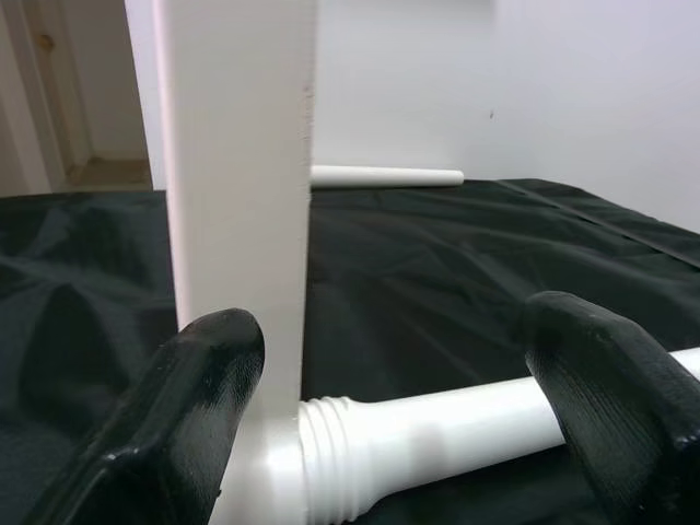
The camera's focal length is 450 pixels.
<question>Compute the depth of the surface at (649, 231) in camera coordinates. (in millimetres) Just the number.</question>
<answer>539</answer>
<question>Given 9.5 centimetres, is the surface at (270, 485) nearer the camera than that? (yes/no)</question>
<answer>no</answer>
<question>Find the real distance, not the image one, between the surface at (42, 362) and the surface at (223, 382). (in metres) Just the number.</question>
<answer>0.21</answer>
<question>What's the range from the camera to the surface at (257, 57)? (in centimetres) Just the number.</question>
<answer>10</answer>
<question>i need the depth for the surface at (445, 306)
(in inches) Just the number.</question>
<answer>13</answer>
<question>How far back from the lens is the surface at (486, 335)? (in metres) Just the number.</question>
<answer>0.30</answer>
